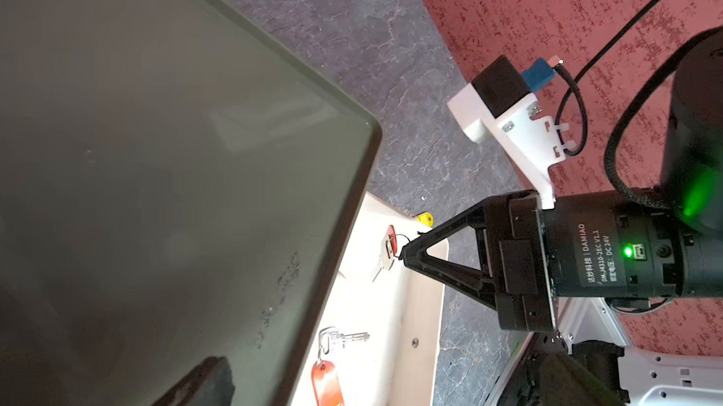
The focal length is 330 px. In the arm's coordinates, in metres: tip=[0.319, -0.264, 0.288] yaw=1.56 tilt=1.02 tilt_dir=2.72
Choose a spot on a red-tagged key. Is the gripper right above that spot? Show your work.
Red-tagged key: pixel (325, 382)
Going straight down, the gripper lands at: (305, 362)
Offset right in the image ~ 0.071 m
Offset up in the image ~ -0.020 m
Image right, in the arm's axes = (cos(yaw), sin(yaw)) = (cos(1.56), sin(1.56)) = (0.011, 1.000)
Image up, in the arm's axes = (-sin(yaw), cos(yaw)) = (-1.000, 0.011)
Move = offset right * image right + offset up * image up = 0.071 * (0.011, 1.000) + (-0.020) * (-1.000, 0.011) = (0.021, 0.071) m
Goal = tip + move = (0.319, -0.264) + (0.021, 0.071) = (0.340, -0.193) m
Length of the move = sqrt(0.021**2 + 0.071**2) = 0.074 m
Lined up (within 0.02 m)? 0.074 >= 0.02, so no
